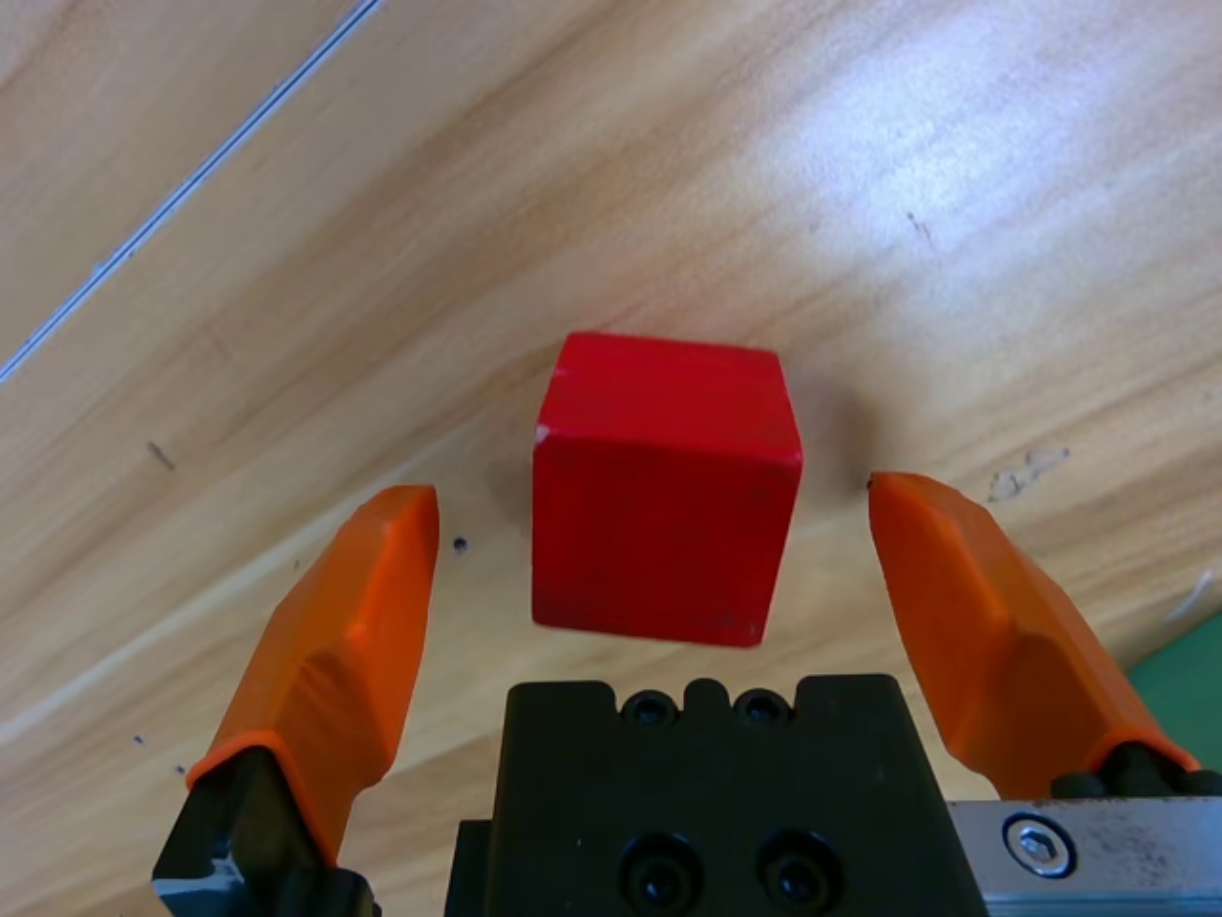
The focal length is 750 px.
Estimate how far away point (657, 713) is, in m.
0.09
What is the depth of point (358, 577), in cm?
11.0
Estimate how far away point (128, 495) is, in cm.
17.6
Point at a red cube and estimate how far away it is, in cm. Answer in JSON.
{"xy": [665, 490], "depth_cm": 11.4}
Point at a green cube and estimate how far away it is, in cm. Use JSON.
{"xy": [1188, 673], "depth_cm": 16.4}
